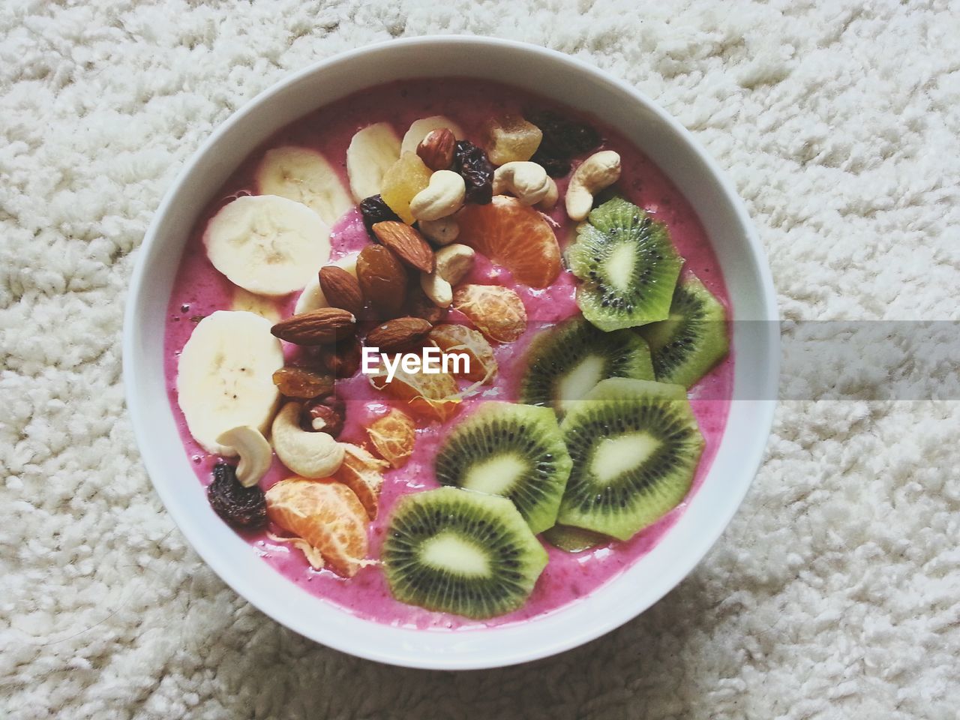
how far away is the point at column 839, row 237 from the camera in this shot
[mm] Approx. 383mm
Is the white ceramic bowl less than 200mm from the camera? No
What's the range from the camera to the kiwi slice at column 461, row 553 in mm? Approx. 338mm
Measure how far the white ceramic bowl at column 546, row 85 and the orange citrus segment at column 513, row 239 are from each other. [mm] Approx. 43mm
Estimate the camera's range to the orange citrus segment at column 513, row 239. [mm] Approx. 347mm
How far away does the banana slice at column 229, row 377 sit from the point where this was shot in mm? Approx. 343mm
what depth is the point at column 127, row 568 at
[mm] Approx. 366mm
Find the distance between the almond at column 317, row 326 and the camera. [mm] Approx. 335mm
